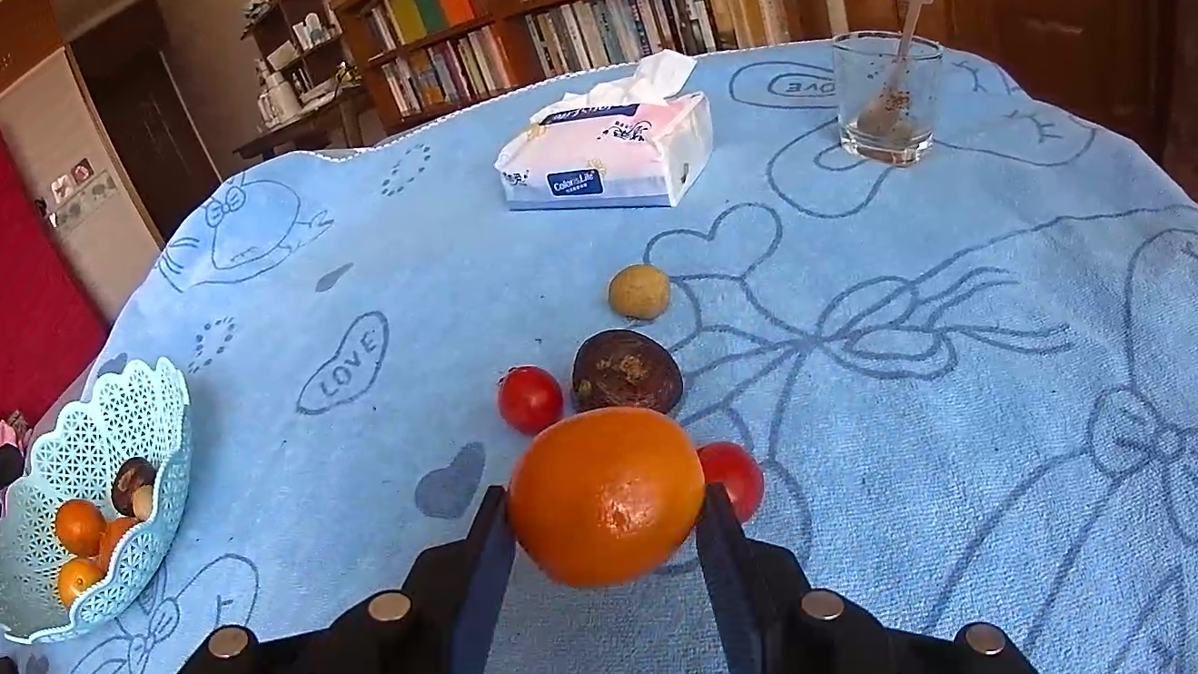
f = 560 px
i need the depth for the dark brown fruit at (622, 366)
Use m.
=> 0.210 m
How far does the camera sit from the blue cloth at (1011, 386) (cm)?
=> 17.2 cm
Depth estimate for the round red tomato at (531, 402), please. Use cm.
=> 21.8 cm
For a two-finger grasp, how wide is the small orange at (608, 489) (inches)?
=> 1.5 in
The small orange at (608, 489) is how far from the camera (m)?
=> 0.102 m
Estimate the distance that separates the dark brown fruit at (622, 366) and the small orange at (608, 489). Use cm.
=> 11.0 cm
